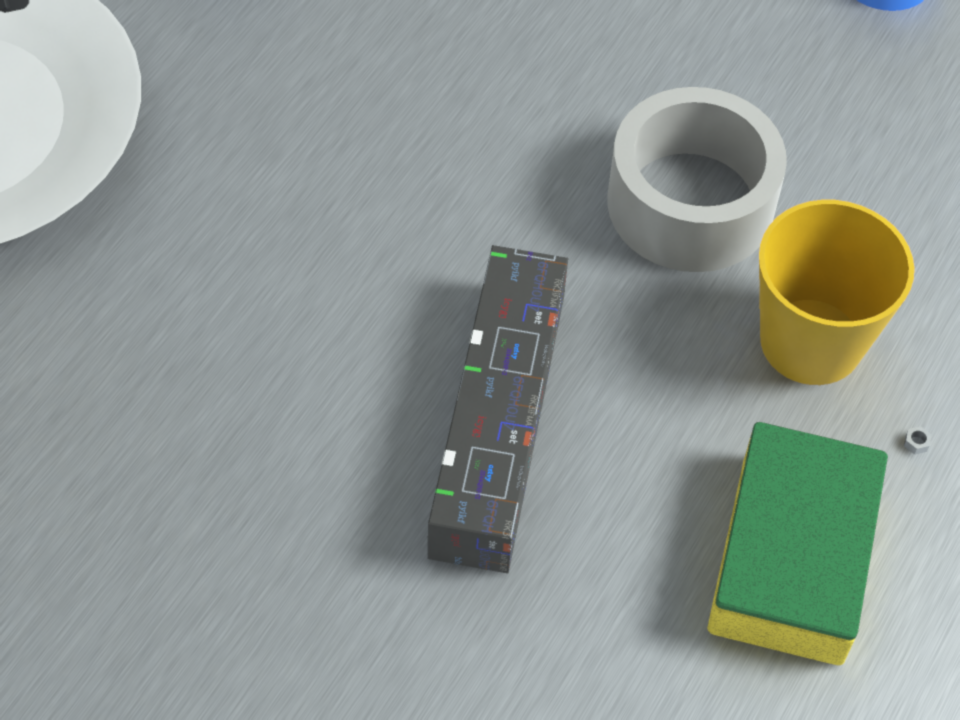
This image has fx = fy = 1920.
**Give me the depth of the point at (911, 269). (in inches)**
40.3 inches.

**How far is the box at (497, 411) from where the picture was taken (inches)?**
39.9 inches.

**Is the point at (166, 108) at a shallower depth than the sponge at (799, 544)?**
No.

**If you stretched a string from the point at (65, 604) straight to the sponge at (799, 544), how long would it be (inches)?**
14.9 inches.

